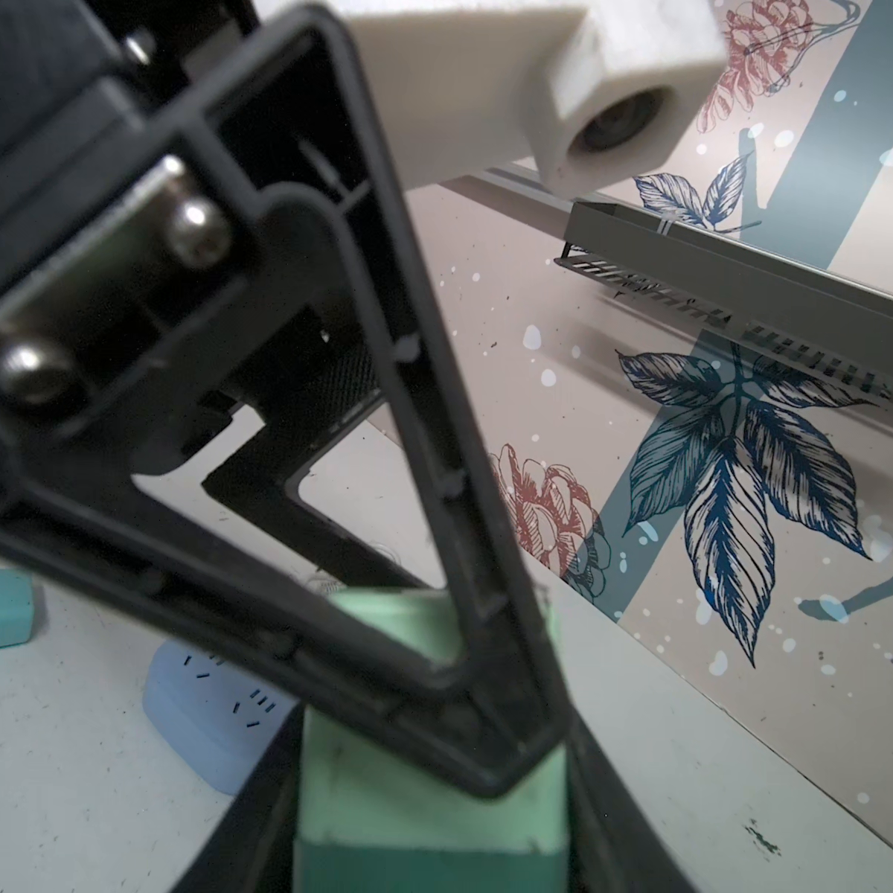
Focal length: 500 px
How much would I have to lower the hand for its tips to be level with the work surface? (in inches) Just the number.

8.7

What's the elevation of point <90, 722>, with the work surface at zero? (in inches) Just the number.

0.0

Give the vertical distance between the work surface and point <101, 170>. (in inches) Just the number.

11.3

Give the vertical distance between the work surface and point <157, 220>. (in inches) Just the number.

11.2

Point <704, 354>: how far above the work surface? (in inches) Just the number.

12.3

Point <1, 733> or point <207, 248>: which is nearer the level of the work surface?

point <1, 733>

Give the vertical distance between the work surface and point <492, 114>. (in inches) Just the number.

12.6

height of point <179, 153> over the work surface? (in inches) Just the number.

11.5

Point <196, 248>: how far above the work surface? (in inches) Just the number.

11.2

